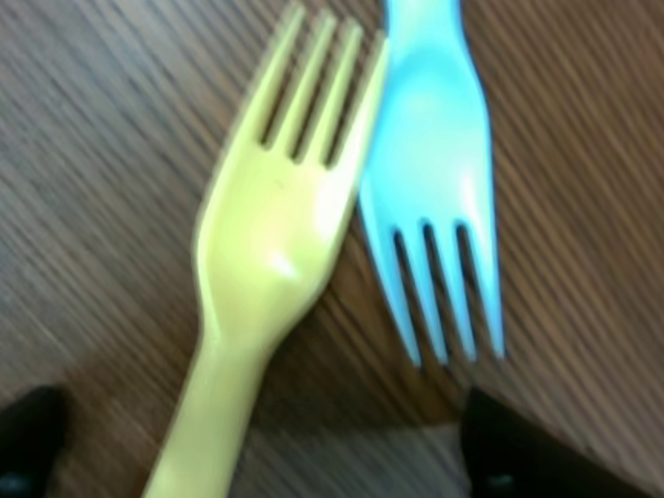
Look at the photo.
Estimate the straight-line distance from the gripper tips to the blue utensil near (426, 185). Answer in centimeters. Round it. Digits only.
5
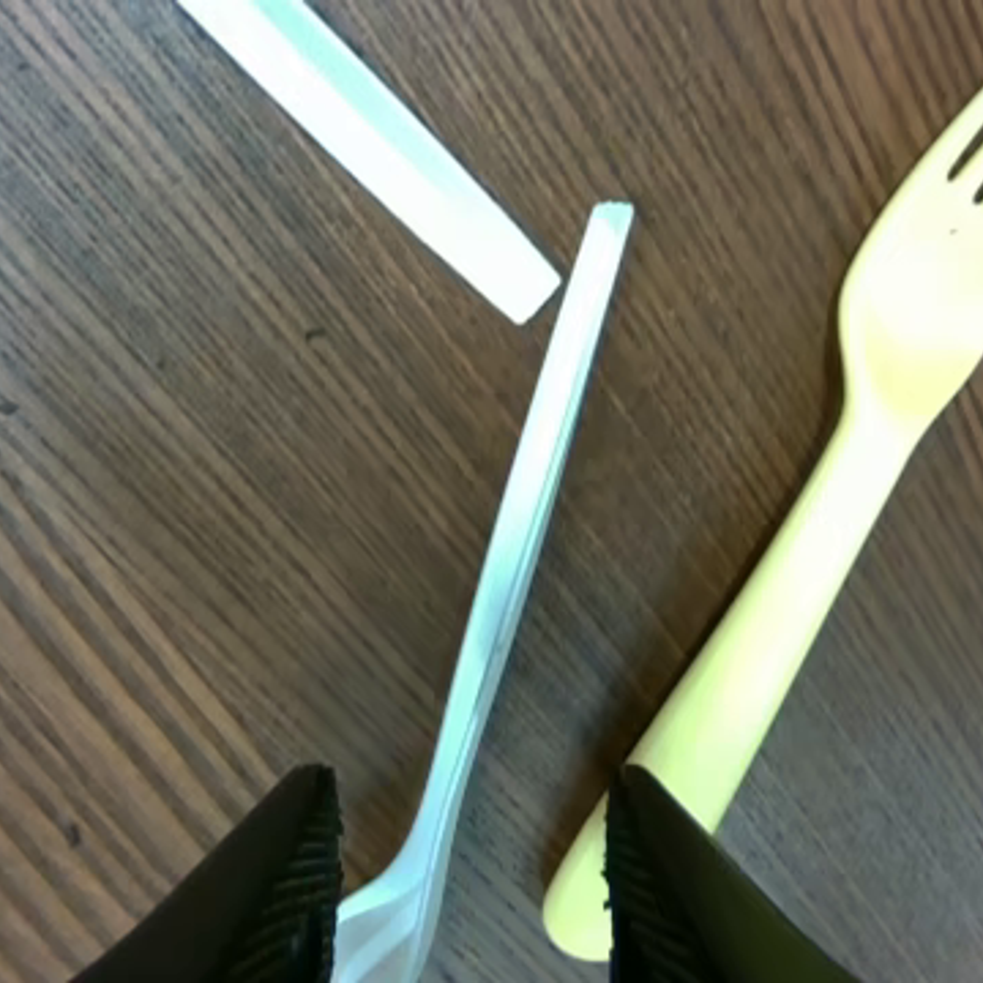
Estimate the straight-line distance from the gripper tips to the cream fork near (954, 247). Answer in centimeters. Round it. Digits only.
10
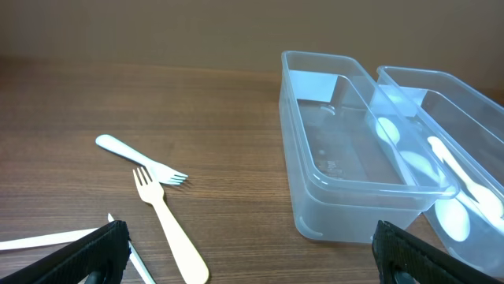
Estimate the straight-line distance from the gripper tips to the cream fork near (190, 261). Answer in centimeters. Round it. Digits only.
17
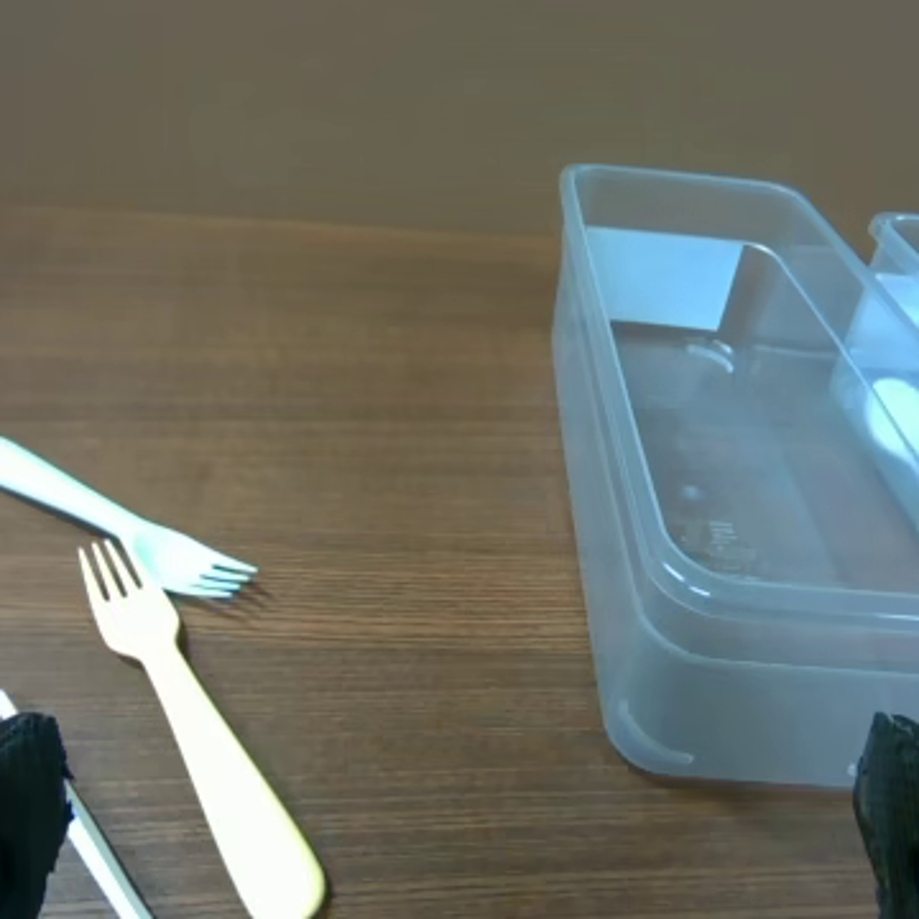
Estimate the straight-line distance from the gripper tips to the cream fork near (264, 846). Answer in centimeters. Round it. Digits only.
17
